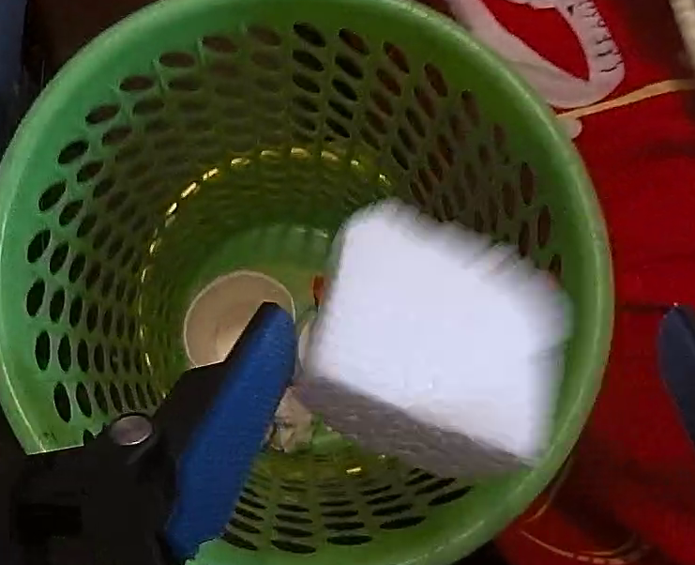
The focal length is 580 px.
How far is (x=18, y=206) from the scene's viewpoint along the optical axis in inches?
8.62

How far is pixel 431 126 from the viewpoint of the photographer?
30.3 centimetres

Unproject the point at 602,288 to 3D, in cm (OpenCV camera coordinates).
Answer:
(10.5, 0.5, 22.6)

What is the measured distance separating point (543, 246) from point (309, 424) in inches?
8.10

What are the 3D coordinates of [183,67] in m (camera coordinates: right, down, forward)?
(-0.086, -0.102, 0.269)

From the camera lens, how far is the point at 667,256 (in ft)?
0.73

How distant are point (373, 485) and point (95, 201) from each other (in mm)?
202

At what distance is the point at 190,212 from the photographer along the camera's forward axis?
0.42 m

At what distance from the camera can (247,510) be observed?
0.870 feet

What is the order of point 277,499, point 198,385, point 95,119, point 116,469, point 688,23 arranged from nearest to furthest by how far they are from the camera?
point 116,469, point 198,385, point 688,23, point 95,119, point 277,499

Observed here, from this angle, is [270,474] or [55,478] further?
[270,474]

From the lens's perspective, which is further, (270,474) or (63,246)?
(270,474)

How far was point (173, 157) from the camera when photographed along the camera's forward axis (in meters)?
0.33

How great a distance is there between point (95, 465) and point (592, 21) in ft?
0.93

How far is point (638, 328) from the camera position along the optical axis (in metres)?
0.22

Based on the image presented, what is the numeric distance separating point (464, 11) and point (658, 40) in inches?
4.25

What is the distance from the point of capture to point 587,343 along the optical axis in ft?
0.73
